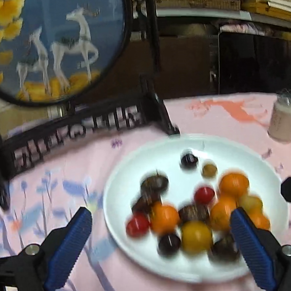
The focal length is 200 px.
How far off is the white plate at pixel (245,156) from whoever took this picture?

311 millimeters

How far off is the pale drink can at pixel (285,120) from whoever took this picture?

347 millimeters

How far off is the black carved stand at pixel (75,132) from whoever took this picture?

392 millimeters

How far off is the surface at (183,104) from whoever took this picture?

556 millimeters

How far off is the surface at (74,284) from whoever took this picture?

187 millimeters

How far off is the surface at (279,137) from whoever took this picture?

374 millimeters

